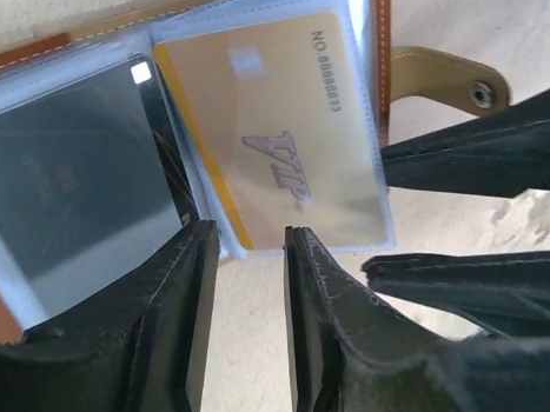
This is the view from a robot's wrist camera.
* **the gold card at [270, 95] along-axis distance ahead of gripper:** 0.02m
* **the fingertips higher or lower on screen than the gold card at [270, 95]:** lower
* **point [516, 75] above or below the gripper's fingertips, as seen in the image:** above
